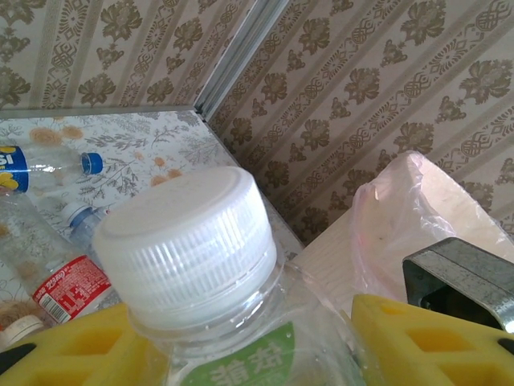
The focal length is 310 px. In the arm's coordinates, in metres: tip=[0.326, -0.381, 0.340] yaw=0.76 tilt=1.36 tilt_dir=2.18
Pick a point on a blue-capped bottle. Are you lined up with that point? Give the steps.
Blue-capped bottle: pixel (49, 165)
Going straight down, the gripper lands: below the picture
Gap right in the picture ≈ -0.141 m
Gap up in the picture ≈ 0.267 m
Picture right, in the arm's axes = (cos(yaw), sin(yaw)) = (cos(0.76), sin(0.76)) = (0.725, 0.689)
Picture up, in the arm's axes = (-sin(yaw), cos(yaw)) = (-0.689, 0.725)
Move = gap right * picture right + gap up * picture up = -0.141 * (0.725, 0.689) + 0.267 * (-0.689, 0.725) = (-0.286, 0.096) m
New position = tip + move = (0.326, -0.381) + (-0.286, 0.096) = (0.040, -0.285) m
Length of the move = sqrt((-0.286)^2 + 0.096^2) = 0.302 m
Lined up (within 0.02 m)? 0.302 >= 0.02, so no
